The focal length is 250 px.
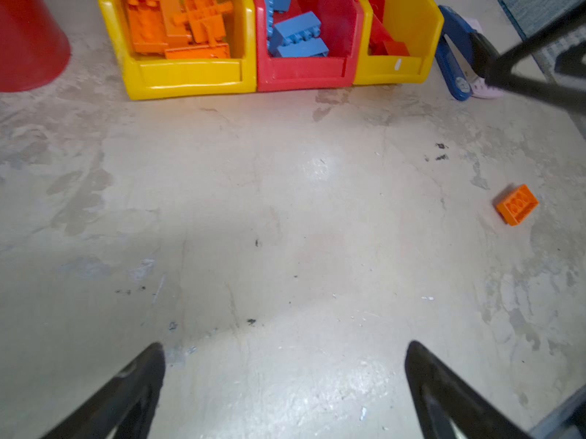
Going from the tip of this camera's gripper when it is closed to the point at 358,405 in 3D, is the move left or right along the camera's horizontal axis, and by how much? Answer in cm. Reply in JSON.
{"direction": "right", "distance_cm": 6.1}

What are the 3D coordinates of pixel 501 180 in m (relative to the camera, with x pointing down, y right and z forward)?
(-0.054, 0.305, 0.370)

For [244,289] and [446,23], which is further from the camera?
[446,23]

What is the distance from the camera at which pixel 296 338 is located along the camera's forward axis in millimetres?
223

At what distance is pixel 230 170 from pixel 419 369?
8.47 inches

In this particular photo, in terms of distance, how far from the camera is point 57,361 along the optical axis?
17.1cm

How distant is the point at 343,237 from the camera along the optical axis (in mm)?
266

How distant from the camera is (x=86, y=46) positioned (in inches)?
9.48

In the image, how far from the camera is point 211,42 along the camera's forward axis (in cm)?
24.1

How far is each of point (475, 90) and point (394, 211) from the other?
0.898 feet

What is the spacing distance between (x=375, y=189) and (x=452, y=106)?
21.9cm

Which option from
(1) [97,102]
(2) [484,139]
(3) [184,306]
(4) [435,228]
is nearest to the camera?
(3) [184,306]

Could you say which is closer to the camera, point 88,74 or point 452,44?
point 88,74

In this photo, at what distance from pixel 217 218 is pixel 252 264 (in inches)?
2.06

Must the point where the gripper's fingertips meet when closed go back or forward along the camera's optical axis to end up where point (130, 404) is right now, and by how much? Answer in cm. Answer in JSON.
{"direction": "back", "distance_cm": 2.6}

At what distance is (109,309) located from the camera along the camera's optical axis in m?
0.189

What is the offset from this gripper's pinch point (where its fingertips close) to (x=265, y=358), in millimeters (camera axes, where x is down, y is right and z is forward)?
(62, -20, 116)

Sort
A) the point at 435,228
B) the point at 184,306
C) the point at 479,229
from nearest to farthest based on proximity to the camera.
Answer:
1. the point at 184,306
2. the point at 435,228
3. the point at 479,229

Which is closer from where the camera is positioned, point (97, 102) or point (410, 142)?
point (97, 102)

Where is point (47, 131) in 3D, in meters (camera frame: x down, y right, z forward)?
(-0.073, -0.219, 0.209)

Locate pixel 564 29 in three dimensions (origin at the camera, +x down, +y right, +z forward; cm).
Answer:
(-9.9, 15.0, 13.9)

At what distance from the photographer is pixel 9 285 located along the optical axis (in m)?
0.174

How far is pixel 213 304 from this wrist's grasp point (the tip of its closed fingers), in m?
0.134

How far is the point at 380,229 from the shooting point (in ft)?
0.927

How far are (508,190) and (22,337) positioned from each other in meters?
0.555

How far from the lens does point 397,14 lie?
13.45 inches

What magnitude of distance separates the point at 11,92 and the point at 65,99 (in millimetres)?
40
